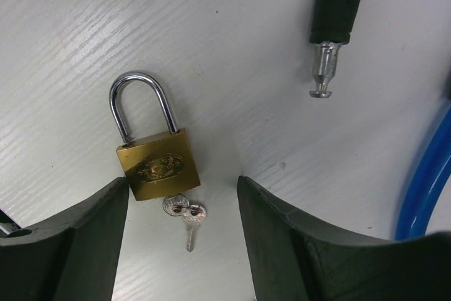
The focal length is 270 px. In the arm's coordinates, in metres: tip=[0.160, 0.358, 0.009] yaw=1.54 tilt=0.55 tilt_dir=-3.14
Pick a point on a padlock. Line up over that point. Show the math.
Padlock: at (155, 156)
Spot straight below the gripper: (183, 181)
Offset right in the picture ≈ -0.014 m
Offset up in the picture ≈ 0.018 m
Picture right, in the arm's axes = (cos(yaw), sin(yaw)) = (cos(1.54), sin(1.54)) = (0.031, 1.000)
Picture up, in the arm's axes = (-sin(yaw), cos(yaw)) = (-1.000, 0.031)
Move = offset right × picture right + offset up × picture up = -0.014 × (0.031, 1.000) + 0.018 × (-1.000, 0.031) = (-0.018, -0.013) m
Goal = tip + move = (0.160, 0.358) + (-0.018, -0.013) = (0.142, 0.345) m
Length of the move = √((-0.018)² + (-0.013)²) = 0.022 m
Lined up before the move (within 0.02 m)? 0.022 ≥ 0.02, so no
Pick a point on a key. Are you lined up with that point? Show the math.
Key: at (195, 214)
Spot straight below the gripper: (183, 181)
Offset right in the picture ≈ 0.008 m
Offset up in the picture ≈ -0.023 m
Picture right, in the arm's axes = (cos(yaw), sin(yaw)) = (cos(1.54), sin(1.54)) = (0.031, 1.000)
Picture up, in the arm's axes = (-sin(yaw), cos(yaw)) = (-1.000, 0.031)
Move = offset right × picture right + offset up × picture up = 0.008 × (0.031, 1.000) + (-0.023) × (-1.000, 0.031) = (0.023, 0.007) m
Goal = tip + move = (0.160, 0.358) + (0.023, 0.007) = (0.183, 0.365) m
Length of the move = √(0.023² + 0.007²) = 0.024 m
Lined up (within 0.02 m)? 0.024 ≥ 0.02, so no
